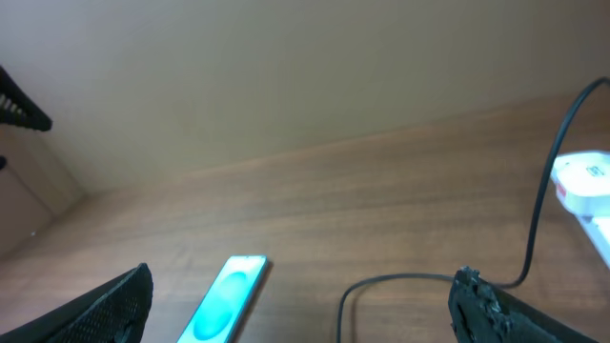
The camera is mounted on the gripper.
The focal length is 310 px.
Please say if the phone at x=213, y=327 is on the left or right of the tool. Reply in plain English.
Pretty sure it's left.
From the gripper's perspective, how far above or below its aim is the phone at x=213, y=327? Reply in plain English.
The phone at x=213, y=327 is 23.5 cm down.
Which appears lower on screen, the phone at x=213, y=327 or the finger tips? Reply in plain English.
The phone at x=213, y=327 is lower in the picture.
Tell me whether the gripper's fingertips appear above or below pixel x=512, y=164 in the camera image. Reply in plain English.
In the camera image, the gripper's fingertips are below pixel x=512, y=164.
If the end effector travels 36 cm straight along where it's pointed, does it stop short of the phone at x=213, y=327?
Nope.
